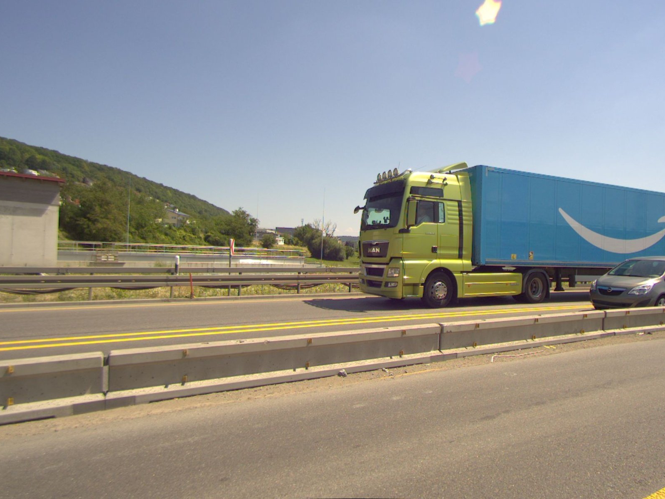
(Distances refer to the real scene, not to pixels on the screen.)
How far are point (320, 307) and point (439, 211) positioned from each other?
4.42m

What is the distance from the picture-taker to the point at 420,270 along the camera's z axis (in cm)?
1103

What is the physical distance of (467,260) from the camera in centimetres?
1171

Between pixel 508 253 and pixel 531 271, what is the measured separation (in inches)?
48.1

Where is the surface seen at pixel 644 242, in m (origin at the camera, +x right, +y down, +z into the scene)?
(11.93, -0.28, 14.86)

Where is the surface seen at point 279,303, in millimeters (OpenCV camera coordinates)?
(-1381, 1366, 10843)

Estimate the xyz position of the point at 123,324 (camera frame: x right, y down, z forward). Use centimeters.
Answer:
(-385, 134, 783)

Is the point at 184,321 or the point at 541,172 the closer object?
the point at 184,321

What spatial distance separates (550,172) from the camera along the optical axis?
42.7ft

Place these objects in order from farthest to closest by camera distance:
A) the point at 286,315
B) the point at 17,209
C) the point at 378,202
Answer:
the point at 17,209 → the point at 378,202 → the point at 286,315

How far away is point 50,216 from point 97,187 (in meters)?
67.7

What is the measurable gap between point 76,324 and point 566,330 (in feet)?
29.1

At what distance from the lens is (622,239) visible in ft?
47.2

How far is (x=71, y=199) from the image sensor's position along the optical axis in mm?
81349

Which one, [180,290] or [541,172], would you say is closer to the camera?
[541,172]

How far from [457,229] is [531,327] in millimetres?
5251

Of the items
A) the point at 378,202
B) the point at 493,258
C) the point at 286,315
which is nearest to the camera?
the point at 286,315

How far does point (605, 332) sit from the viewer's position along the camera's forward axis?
7.32 m

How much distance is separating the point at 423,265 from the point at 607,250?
803cm

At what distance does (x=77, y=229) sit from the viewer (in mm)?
83198

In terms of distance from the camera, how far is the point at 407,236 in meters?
10.9

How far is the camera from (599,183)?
13.9 metres

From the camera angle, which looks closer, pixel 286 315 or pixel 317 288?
pixel 286 315
